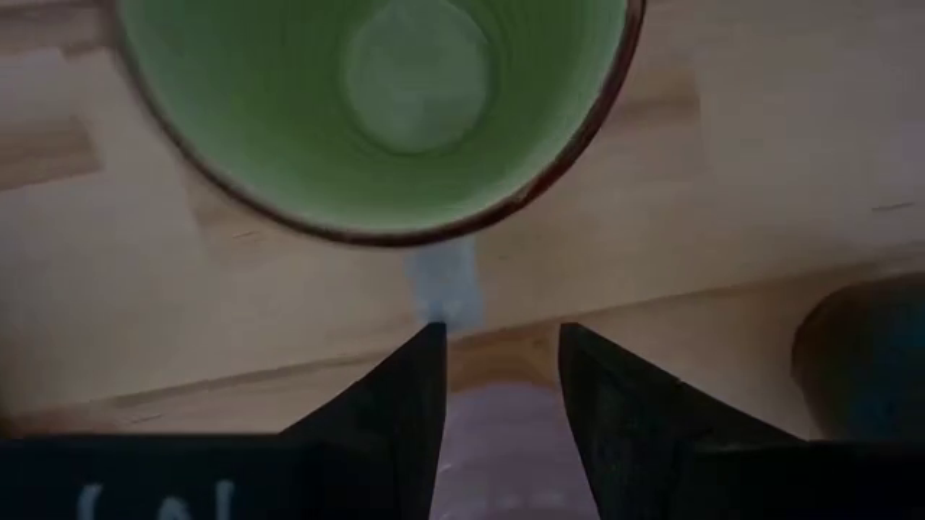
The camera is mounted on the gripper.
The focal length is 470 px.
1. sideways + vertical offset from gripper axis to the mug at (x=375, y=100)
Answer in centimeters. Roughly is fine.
Left: 4 cm, then up: 5 cm.
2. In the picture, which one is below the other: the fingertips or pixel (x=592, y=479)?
Pixel (x=592, y=479).
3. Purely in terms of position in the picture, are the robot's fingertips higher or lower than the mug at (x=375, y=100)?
Lower.
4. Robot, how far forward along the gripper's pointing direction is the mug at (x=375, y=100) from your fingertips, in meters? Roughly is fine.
0.09 m.
